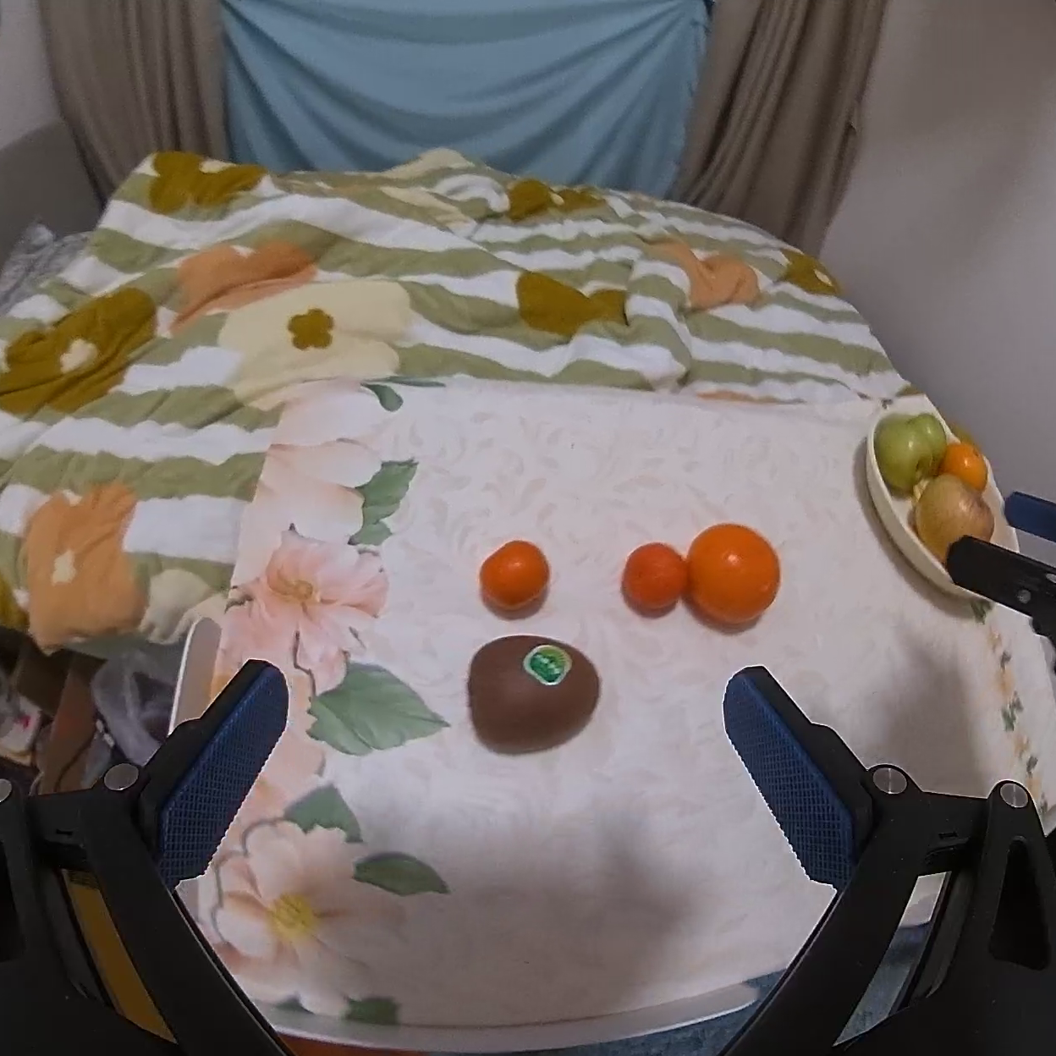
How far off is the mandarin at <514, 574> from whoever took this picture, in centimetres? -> ~26.0 centimetres
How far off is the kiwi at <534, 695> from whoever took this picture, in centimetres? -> ~21.7 centimetres
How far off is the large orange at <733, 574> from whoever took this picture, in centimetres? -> ~26.1 centimetres
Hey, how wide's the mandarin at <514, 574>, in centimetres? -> ~3.8 centimetres
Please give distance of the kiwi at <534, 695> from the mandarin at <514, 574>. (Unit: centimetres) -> ~6.6 centimetres
